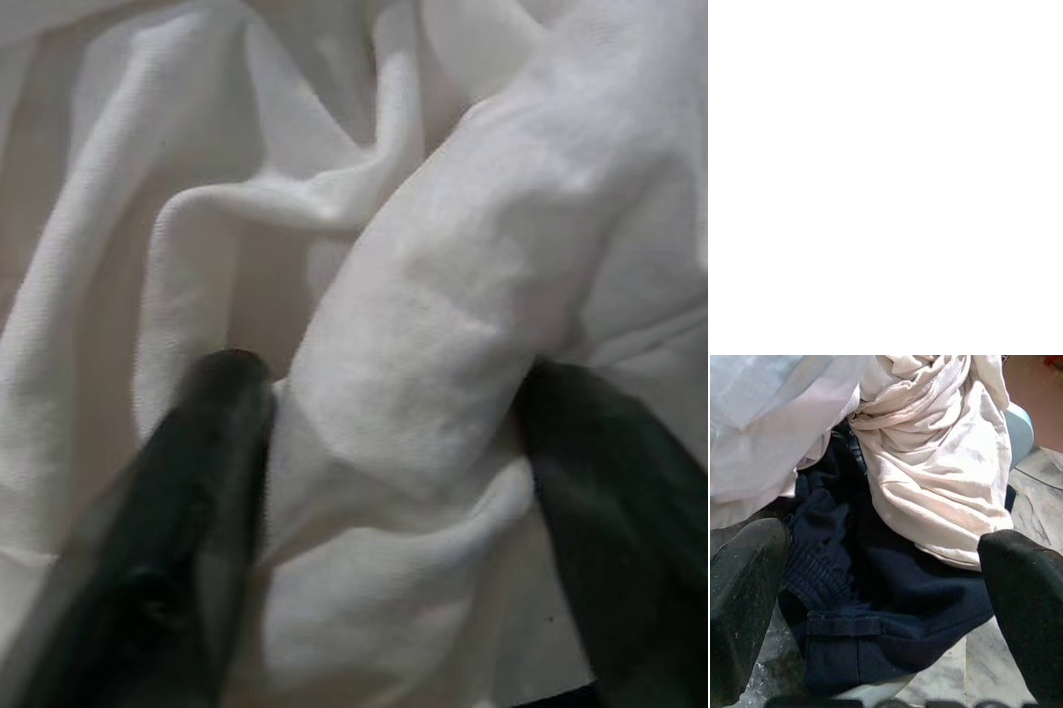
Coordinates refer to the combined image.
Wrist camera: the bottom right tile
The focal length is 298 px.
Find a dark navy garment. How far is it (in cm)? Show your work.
Position in the image: (875, 598)
Edges: (787, 516), (928, 667)
Span in pixels = √((928 - 787)² + (667 - 516)²) = 207 px
True span ≈ 14.4 cm
Depth = focal length · true span / span in pixels = 298 · 14.4 / 207 = 20.7 cm
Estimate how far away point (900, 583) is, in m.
0.194
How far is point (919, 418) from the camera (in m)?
0.213
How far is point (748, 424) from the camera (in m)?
0.156
